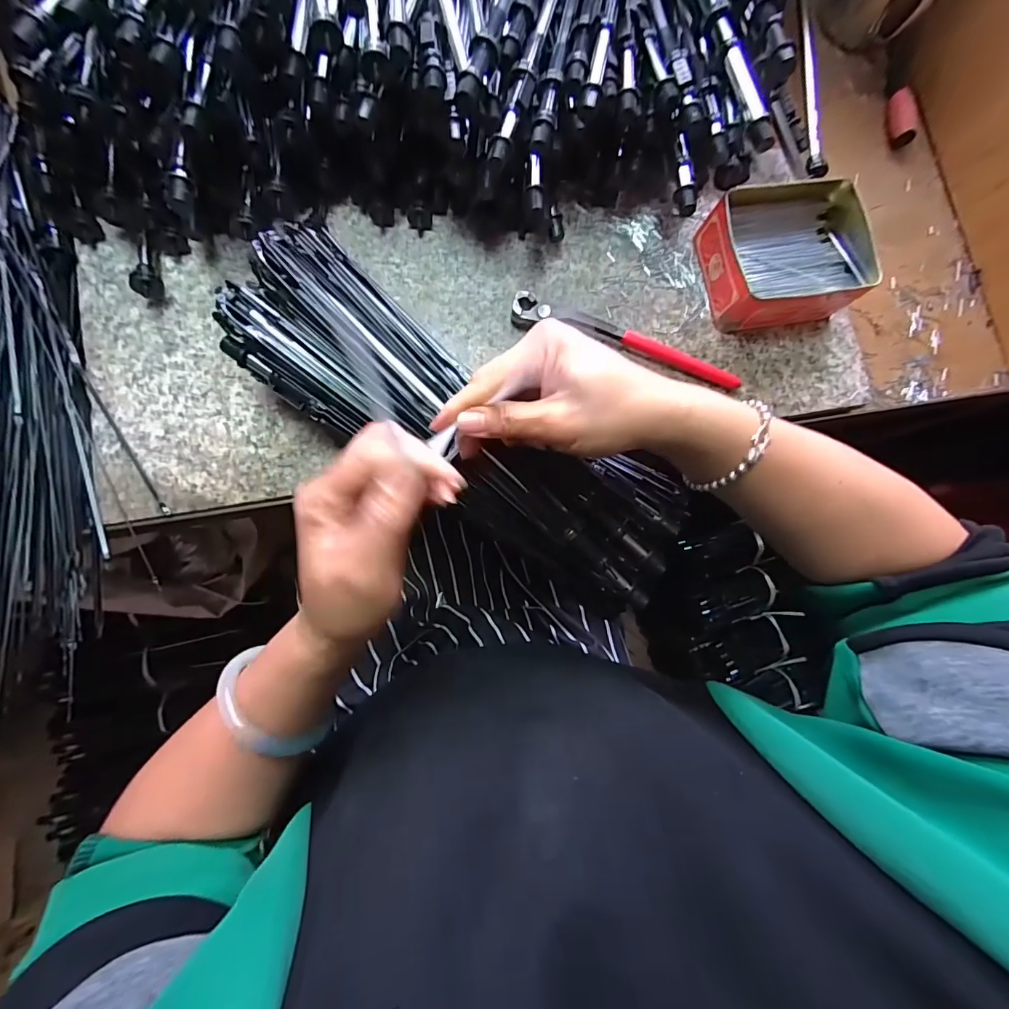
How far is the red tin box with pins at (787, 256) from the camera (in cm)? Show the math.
Edge pixels: (696, 256), (878, 256)
Actual size ≈ 15.2 cm
Size in pixels = 878 − 696 = 182 px
Focal length ≈ 440 px
Depth = focal length × actual size / size in pixels = 440 × 15.2 / 182 = 36.7 cm
